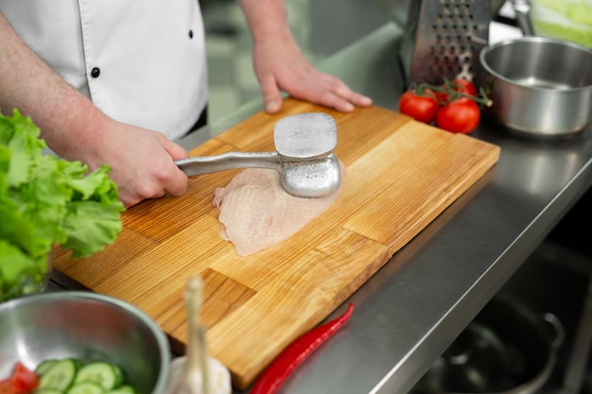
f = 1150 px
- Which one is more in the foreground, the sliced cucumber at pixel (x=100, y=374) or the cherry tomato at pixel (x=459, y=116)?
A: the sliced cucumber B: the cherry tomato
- A: the sliced cucumber
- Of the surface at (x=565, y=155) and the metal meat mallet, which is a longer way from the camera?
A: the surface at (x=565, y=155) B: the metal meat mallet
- A: the surface at (x=565, y=155)
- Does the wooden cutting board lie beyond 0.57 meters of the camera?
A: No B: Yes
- B: Yes
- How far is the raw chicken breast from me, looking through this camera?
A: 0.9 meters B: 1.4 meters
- B: 1.4 meters
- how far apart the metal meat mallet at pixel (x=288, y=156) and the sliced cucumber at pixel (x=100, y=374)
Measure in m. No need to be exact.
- 0.4 meters.
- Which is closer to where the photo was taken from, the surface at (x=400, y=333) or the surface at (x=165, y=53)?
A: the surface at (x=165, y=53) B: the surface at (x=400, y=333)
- B: the surface at (x=400, y=333)
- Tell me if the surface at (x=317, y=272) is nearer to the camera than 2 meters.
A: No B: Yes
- B: Yes
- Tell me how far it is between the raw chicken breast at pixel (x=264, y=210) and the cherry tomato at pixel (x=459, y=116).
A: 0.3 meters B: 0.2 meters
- A: 0.3 meters
